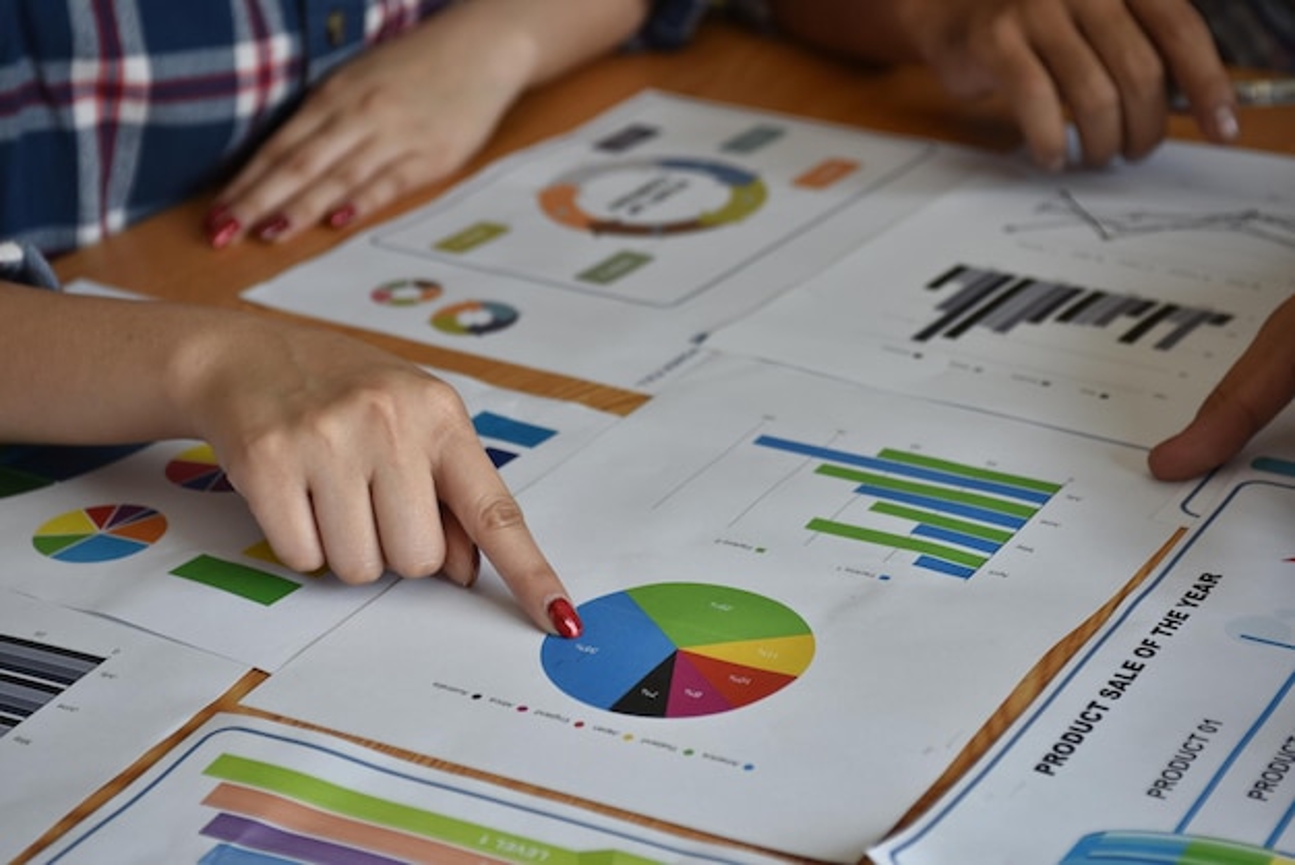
<question>Let me know the depth of the white paper document seen at x=623, y=241.
A. 1043 mm
B. 2127 mm
C. 4340 mm</question>
<answer>A.</answer>
<question>Give me the longest visible dimension of the white paper document seen at x=623, y=241.
A. 166 mm
B. 270 mm</question>
<answer>B.</answer>
